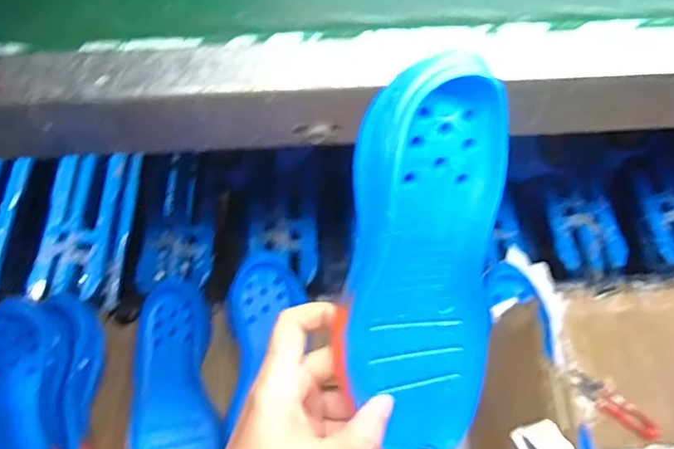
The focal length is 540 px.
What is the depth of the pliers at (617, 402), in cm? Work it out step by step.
Opposite edges: (568, 372), (657, 440)
Real span across the line of sight ≈ 12.5 cm
Span in pixels = √((657 − 568)² + (440 − 372)²) = 112 px
Depth = focal length × real span / span in pixels = 540 × 12.5 / 112 = 60.3 cm
